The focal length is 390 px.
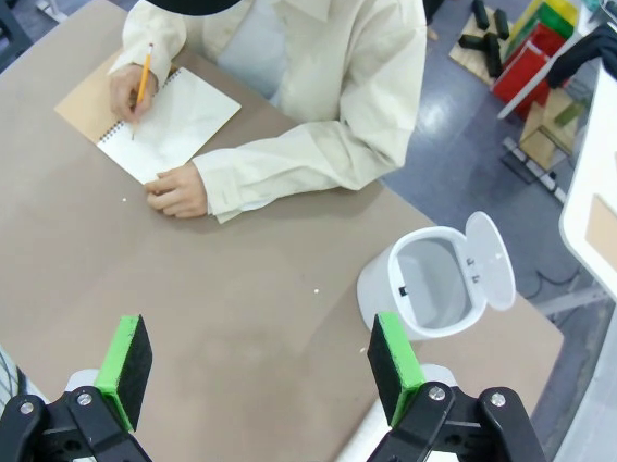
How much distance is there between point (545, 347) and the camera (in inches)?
23.80

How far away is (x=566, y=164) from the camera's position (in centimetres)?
192.8

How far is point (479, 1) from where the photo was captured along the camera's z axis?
2.137m

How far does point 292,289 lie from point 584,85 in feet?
7.457

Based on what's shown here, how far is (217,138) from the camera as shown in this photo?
2.005ft

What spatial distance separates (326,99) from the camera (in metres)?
0.596

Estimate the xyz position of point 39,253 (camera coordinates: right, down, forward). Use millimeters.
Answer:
(-409, 35, 505)

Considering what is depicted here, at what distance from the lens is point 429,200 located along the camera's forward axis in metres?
1.675

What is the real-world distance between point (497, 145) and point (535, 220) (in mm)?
432

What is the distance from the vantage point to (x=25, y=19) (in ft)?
5.290

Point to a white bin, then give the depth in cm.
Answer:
(435, 279), 54.6 cm

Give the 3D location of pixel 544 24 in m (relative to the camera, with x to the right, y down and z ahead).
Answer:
(1.395, -1.204, 1.797)

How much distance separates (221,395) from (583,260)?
2.431 ft

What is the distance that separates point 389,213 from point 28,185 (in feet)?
1.954

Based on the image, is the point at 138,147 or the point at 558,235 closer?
the point at 138,147

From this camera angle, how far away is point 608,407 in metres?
1.298

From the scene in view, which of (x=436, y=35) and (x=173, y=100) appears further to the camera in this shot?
(x=436, y=35)

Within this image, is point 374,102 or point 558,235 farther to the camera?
point 558,235
